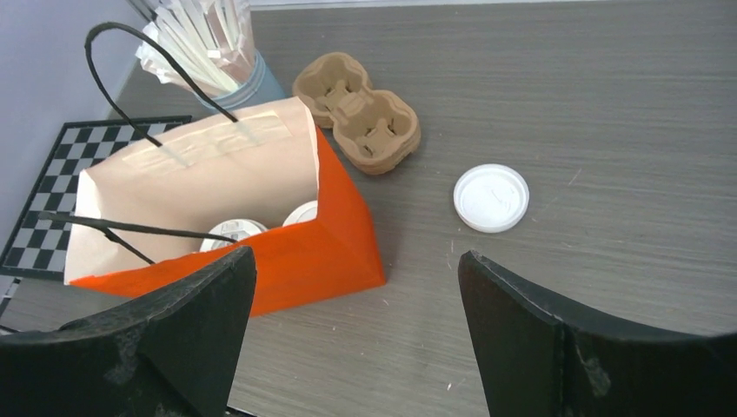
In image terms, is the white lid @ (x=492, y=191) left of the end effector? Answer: nope
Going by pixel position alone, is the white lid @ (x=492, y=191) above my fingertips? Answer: yep
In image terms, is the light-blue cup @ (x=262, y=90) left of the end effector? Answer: yep
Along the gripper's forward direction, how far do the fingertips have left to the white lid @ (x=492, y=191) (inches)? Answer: ~10.0in
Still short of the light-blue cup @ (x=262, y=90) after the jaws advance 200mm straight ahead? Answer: yep
